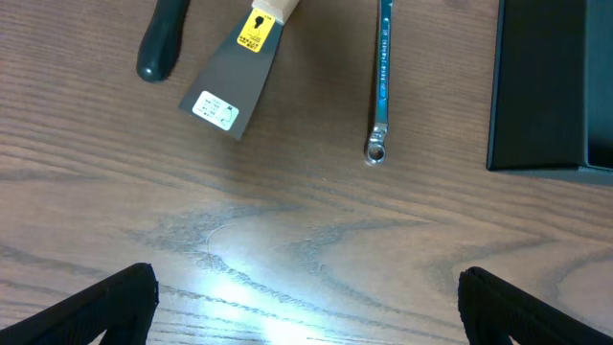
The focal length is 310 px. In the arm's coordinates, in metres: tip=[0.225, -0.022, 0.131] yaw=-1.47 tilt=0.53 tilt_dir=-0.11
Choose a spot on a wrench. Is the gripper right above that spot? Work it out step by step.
Wrench: pixel (375, 153)
Spot straight below the gripper: (284, 227)
Gap right in the picture ≈ 0.069 m
Gap up in the picture ≈ 0.057 m
Picture right, in the arm's axes = (cos(yaw), sin(yaw)) = (cos(-1.47), sin(-1.47)) = (0.101, -0.995)
Picture up, in the arm's axes = (-sin(yaw), cos(yaw)) = (0.995, 0.101)
Move = gap right × picture right + gap up × picture up = 0.069 × (0.101, -0.995) + 0.057 × (0.995, 0.101) = (0.064, -0.063) m
New position = tip + move = (0.225, -0.022) + (0.064, -0.063) = (0.289, -0.085) m
Length of the move = √(0.064² + (-0.063)²) = 0.090 m
Lined up (within 0.02 m)? 0.090 ≥ 0.02, so no
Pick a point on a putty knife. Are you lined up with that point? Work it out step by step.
Putty knife: pixel (220, 100)
Spot straight below the gripper: (284, 227)
Gap right in the picture ≈ -0.049 m
Gap up in the picture ≈ 0.093 m
Picture right, in the arm's axes = (cos(yaw), sin(yaw)) = (cos(-1.47), sin(-1.47)) = (0.101, -0.995)
Picture up, in the arm's axes = (-sin(yaw), cos(yaw)) = (0.995, 0.101)
Move = gap right × picture right + gap up × picture up = -0.049 × (0.101, -0.995) + 0.093 × (0.995, 0.101) = (0.088, 0.058) m
New position = tip + move = (0.225, -0.022) + (0.088, 0.058) = (0.313, 0.036) m
Length of the move = √(0.088² + 0.058²) = 0.105 m
Lined up (within 0.02 m)? 0.105 ≥ 0.02, so no
